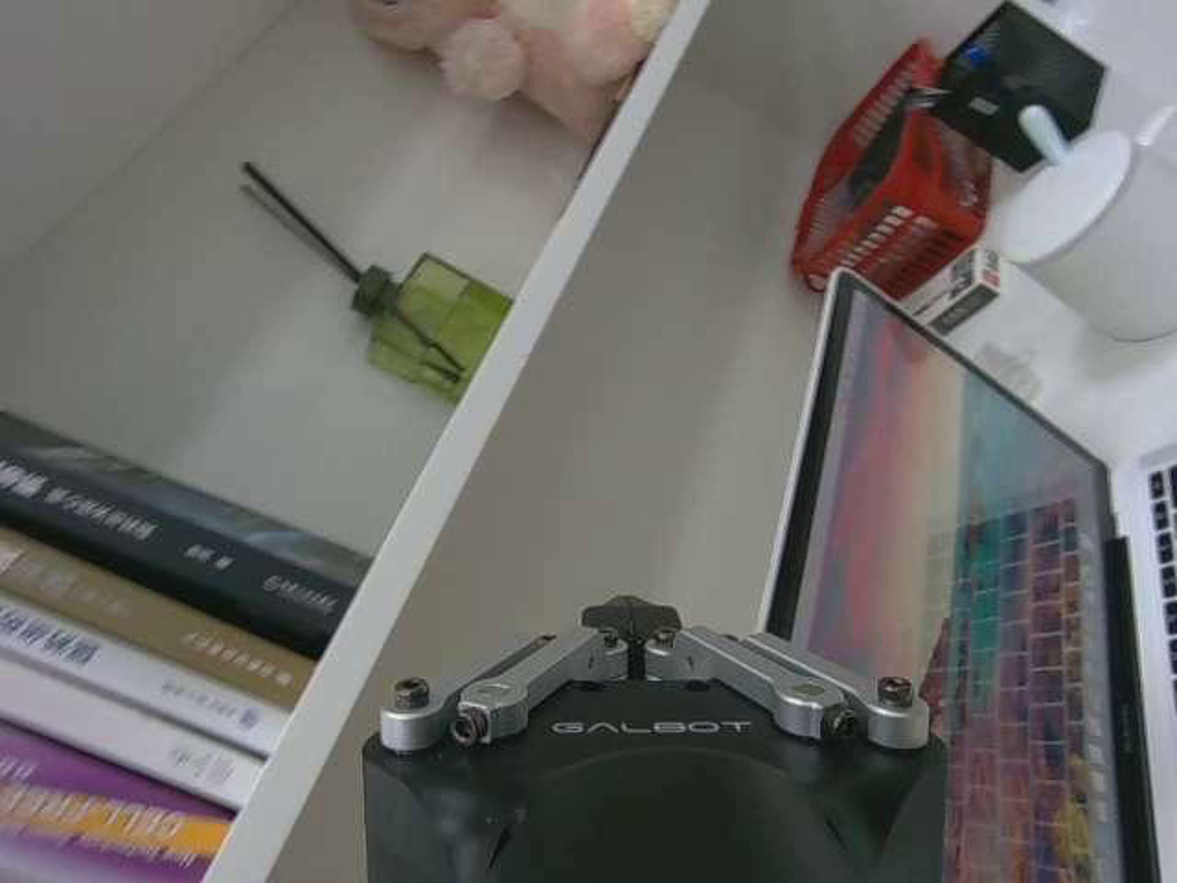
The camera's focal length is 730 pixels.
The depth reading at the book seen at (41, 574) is 27.8 cm.
